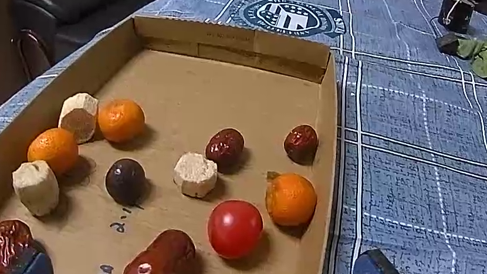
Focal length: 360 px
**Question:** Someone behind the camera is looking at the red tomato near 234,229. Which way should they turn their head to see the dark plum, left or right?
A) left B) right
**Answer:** A) left

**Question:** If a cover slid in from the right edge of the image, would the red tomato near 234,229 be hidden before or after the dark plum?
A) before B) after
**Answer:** A) before

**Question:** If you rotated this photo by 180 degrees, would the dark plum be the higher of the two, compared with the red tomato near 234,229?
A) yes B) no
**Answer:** B) no

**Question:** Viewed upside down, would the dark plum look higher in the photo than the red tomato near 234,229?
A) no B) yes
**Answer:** A) no

